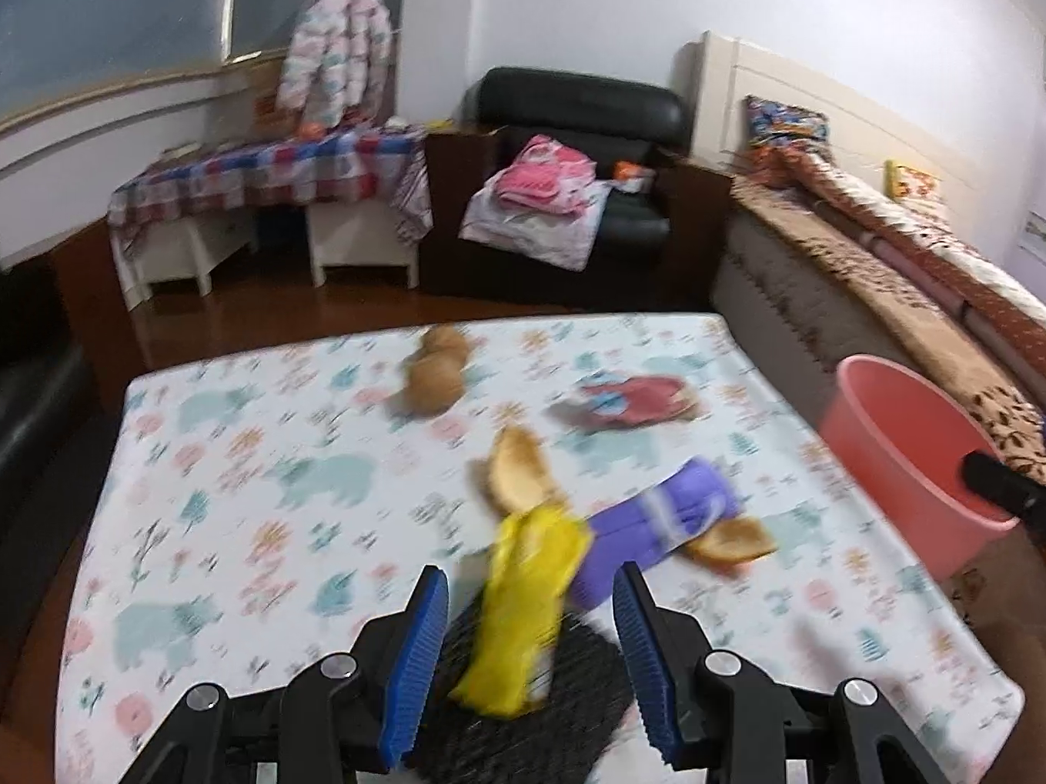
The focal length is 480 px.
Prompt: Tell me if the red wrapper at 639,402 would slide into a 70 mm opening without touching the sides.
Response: Yes.

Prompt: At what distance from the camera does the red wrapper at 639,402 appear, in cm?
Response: 30.5 cm.

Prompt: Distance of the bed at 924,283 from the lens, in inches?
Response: 29.4 in or so.

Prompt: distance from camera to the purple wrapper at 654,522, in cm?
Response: I'd say 21.5 cm.

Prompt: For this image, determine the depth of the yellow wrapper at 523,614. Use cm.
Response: Roughly 16.6 cm from the viewpoint.

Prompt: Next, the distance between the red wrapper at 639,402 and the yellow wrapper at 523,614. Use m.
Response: 0.183 m or so.

